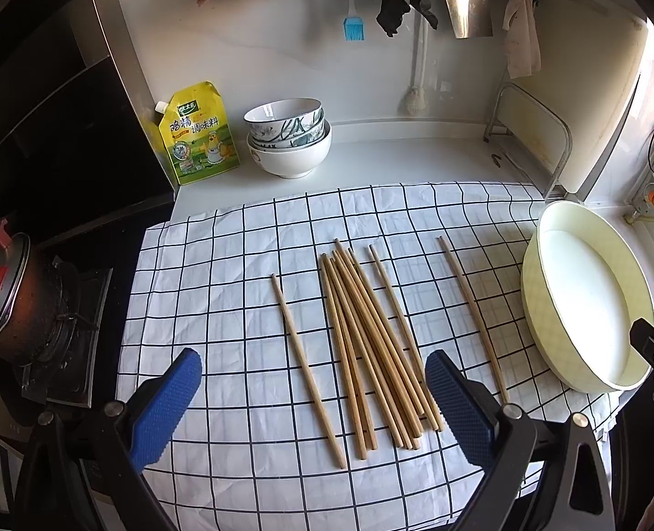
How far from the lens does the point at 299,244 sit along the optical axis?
1.220 feet

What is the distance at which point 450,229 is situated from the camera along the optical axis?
0.380 meters

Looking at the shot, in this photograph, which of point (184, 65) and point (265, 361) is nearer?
point (265, 361)

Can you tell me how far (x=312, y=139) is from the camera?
38.0 cm

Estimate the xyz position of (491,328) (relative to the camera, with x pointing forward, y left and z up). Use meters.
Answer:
(0.294, -0.202, -0.075)

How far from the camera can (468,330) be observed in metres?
0.295

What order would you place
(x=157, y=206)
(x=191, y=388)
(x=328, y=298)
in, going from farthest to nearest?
(x=157, y=206)
(x=328, y=298)
(x=191, y=388)

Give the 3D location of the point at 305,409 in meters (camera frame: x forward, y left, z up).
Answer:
(0.256, 0.020, -0.145)

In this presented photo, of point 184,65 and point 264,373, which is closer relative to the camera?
point 264,373

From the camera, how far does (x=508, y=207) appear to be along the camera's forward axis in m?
0.390

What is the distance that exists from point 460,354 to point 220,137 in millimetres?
500

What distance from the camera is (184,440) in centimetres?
23.0

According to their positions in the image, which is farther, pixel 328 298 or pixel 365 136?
pixel 365 136

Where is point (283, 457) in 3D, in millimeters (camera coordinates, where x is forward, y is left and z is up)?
(227, 40, -189)

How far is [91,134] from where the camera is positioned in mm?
300

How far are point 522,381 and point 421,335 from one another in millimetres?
148

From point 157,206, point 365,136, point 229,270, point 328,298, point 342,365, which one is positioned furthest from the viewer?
point 365,136

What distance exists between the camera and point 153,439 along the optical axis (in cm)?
6.1

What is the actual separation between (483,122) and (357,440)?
651 mm

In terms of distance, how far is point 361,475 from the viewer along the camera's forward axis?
0.701ft

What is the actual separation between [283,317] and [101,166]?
424 mm

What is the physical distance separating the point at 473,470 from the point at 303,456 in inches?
7.11

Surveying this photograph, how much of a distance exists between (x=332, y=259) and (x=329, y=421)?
19.3 cm
